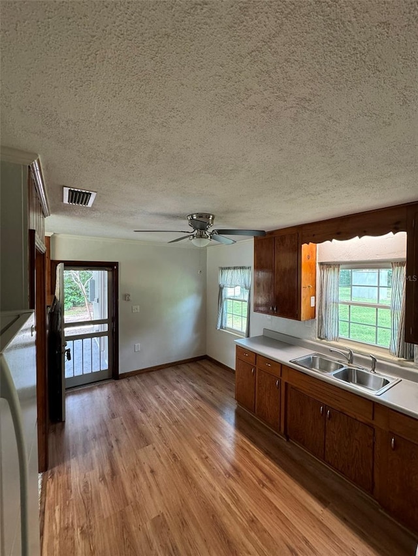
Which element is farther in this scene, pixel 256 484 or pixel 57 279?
pixel 57 279

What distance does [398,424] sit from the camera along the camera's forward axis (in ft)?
5.66

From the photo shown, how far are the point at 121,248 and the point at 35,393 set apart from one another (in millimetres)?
3345

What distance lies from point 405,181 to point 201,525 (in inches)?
109

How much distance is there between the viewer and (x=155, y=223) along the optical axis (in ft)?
8.70

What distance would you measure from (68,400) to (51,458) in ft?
3.79

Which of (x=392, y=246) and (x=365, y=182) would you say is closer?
(x=365, y=182)

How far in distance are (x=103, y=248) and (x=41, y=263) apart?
1914 millimetres

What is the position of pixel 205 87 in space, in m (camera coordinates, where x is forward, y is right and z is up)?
(0.72, -0.01, 0.59)

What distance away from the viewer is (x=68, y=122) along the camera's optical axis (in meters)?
0.90

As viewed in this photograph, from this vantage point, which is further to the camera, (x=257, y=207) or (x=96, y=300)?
(x=96, y=300)

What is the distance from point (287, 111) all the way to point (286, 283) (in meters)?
2.34

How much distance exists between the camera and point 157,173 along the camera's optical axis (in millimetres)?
1332

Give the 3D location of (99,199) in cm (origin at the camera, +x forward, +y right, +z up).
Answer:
(182, -86, 61)

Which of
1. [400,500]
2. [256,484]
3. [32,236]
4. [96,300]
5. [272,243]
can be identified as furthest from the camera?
[96,300]

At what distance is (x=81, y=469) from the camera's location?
223 cm

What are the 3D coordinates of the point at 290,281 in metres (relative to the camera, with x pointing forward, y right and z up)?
(2.90, 1.02, -0.04)

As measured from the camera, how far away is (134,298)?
4238mm

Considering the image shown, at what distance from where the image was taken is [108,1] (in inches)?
19.1

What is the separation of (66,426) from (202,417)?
1.65 metres

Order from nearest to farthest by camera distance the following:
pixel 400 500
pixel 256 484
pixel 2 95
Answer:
pixel 2 95 → pixel 400 500 → pixel 256 484

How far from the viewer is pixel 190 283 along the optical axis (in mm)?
4887

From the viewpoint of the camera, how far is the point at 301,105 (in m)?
0.79
